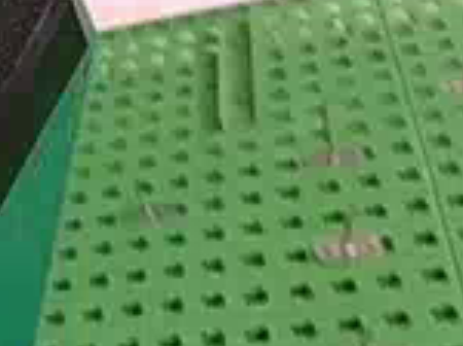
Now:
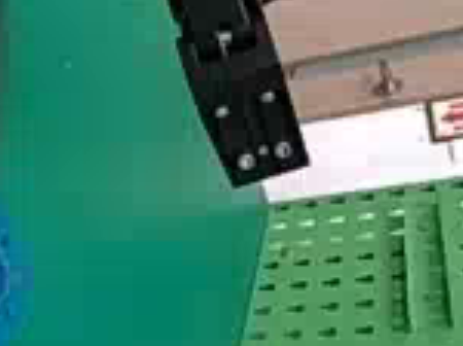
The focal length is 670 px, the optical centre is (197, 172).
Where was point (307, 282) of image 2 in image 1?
[131, 97]
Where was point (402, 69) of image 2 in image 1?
out of view
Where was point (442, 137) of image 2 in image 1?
out of view
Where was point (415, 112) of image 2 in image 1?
out of view
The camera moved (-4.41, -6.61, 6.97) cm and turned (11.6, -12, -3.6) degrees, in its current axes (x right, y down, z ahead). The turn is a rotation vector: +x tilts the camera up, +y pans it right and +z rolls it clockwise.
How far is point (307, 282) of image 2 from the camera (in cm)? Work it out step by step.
Same point in image 1: (131, 97)
Lens distortion: small
With the camera's turn undone = (131, 97) rotated by (-11.6, 12, 3.6) degrees = (273, 234)
Disparity in y = 234 - 282 = -48 px
Pixels from centre = 234 - 172 = 62 px
Depth = (focal length * move down - pixels from centre * move ahead) / disparity = (670 * (-6.61) - 62 * 6.97) / (-48) = (-4428.7 - 432.14) / (-48) = -4860.84 / (-48) = 101.3 cm
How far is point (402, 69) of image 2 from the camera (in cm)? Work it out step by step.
Same point in image 1: out of view, so can't triangulate
Depth ~ 173.4 cm
